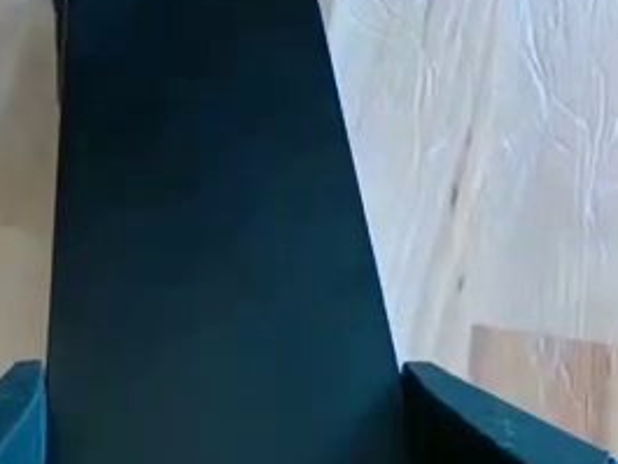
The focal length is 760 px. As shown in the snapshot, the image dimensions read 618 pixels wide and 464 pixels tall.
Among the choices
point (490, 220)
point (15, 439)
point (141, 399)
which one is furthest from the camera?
point (490, 220)

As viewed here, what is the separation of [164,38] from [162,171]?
3.3 centimetres

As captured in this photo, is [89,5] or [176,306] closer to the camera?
[176,306]

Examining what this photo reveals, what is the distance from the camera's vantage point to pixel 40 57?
0.215m

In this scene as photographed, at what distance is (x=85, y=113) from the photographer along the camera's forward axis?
0.127m

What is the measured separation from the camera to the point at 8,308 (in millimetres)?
184

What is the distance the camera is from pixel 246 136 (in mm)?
127

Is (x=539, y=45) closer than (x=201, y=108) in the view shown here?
No

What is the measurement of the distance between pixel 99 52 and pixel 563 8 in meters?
0.139

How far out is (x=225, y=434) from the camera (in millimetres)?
96

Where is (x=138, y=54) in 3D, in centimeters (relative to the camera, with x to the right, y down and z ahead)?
(-3.1, -3.2, 13.7)

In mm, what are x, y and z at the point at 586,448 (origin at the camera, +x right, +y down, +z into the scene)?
(28, 22, 83)

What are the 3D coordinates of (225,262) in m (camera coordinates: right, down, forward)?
(-0.013, 0.004, 0.112)

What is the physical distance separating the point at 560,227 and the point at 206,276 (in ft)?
0.378

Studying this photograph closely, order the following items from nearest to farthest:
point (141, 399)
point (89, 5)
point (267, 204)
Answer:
point (141, 399)
point (267, 204)
point (89, 5)

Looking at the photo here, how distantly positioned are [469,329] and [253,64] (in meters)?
0.086

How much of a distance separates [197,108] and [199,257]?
0.031 meters

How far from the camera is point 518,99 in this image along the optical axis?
21.2cm

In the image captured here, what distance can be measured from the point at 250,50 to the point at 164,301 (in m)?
0.055

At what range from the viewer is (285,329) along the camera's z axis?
106 mm

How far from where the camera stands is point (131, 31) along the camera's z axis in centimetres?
14.0

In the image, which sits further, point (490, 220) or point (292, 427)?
point (490, 220)

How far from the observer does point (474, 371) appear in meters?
0.183
